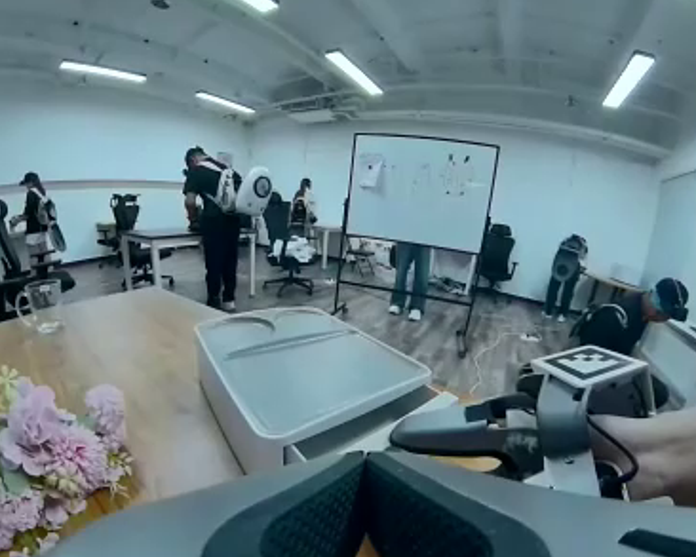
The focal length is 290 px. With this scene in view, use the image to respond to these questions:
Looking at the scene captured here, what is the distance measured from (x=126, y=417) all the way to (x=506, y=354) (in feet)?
9.213

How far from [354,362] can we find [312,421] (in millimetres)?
117

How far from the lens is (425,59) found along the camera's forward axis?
156.31 inches

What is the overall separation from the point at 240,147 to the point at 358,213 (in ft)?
17.001

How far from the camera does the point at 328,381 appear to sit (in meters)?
0.266

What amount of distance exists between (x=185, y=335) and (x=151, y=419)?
0.254m

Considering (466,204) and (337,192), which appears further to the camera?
(337,192)

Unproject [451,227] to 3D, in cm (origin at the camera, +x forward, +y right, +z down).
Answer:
(235.6, 87.2, -45.0)

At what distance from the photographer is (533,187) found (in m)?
4.110

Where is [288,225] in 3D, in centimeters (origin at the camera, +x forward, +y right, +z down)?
(360.0, -75.2, -67.9)

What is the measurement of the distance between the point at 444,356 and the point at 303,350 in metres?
2.220

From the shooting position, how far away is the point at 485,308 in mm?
3734

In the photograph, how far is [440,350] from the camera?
238.8 cm

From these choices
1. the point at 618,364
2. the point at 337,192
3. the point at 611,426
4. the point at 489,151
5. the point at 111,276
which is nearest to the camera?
the point at 611,426

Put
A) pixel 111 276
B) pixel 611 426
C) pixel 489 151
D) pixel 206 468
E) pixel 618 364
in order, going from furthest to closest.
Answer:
pixel 111 276 > pixel 489 151 > pixel 206 468 > pixel 618 364 > pixel 611 426

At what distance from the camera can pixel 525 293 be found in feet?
13.939

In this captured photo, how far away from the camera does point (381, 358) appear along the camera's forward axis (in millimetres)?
324

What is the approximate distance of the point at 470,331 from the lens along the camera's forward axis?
9.485 ft

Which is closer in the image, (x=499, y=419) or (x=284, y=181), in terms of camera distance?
(x=499, y=419)

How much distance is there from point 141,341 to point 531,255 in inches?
197.87

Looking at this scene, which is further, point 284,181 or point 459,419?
point 284,181

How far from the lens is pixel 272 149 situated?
622.5 centimetres

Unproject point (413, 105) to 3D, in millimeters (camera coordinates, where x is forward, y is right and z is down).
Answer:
(4673, 1110, -3061)
